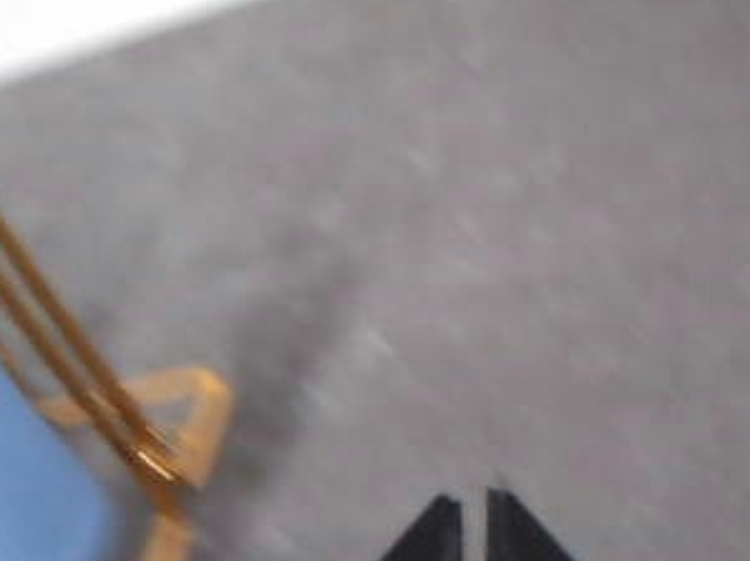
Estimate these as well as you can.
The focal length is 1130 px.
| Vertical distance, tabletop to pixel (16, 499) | 63 millimetres. |
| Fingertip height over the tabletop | 133 millimetres. |
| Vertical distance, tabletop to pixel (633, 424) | 0 millimetres. |
